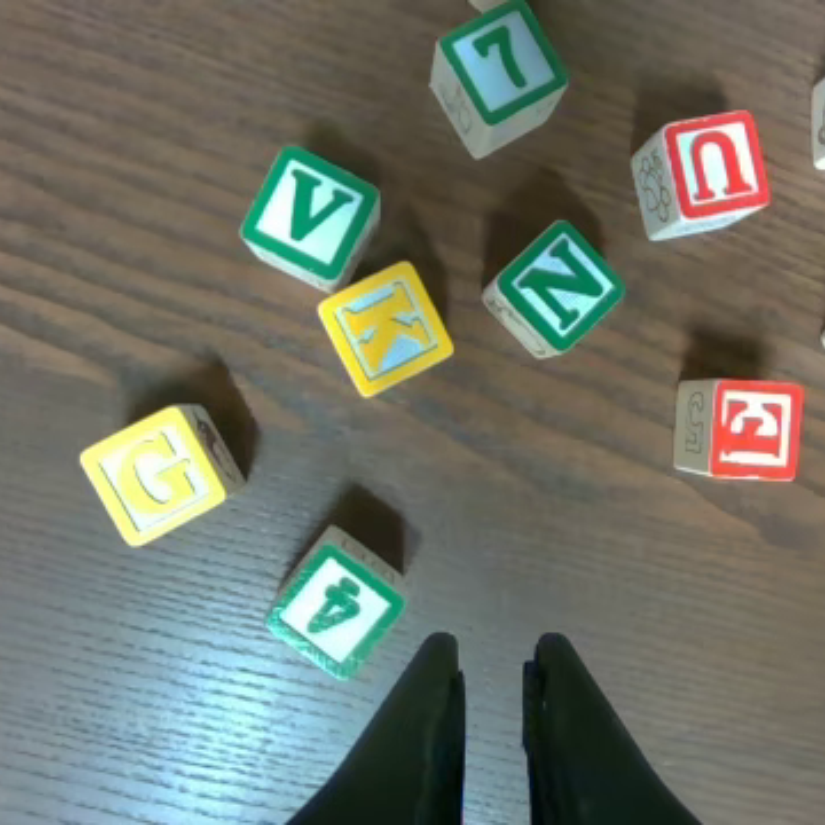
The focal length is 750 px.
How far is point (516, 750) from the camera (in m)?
0.251
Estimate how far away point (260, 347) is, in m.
0.237
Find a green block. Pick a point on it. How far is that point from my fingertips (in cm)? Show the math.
Where the fingertips would meet: at (481, 676), depth ≈ 9.5 cm
Green block: at (558, 289), depth ≈ 21.9 cm
Ahead = object depth - fingertip depth = 21.9 - 9.5 = 12.4 cm
Right of the fingertips ≈ 2.1 cm
Down from the fingertips ≈ -7.0 cm
Distance = sqrt(ahead^2 + right^2 + down^2) = sqrt(12.4^2 + 2.1^2 + (-7.0)^2) = 14.4 cm
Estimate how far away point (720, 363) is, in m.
0.259
